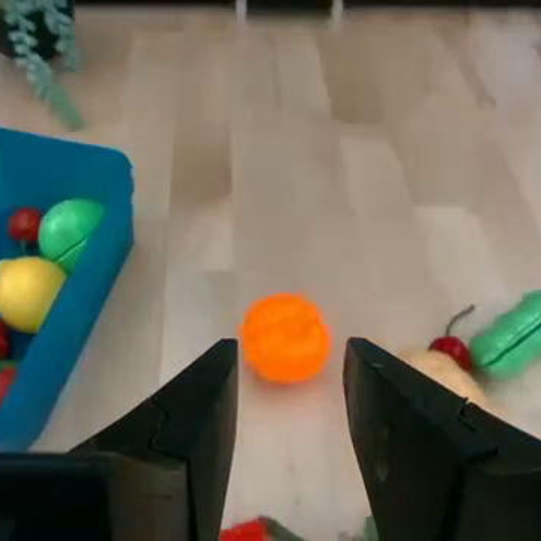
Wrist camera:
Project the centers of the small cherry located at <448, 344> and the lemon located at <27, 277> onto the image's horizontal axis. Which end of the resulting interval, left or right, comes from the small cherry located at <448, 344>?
Right.

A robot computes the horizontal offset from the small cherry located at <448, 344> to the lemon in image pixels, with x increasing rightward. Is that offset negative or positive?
Negative.

